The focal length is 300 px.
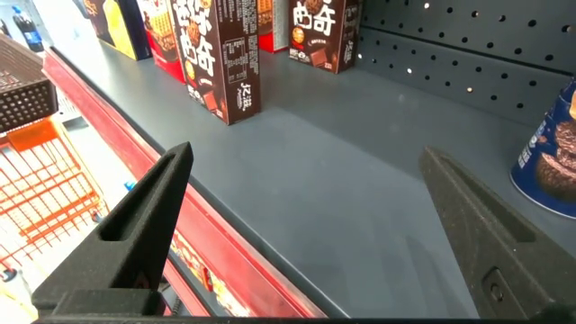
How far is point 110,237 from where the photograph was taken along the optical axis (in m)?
0.078
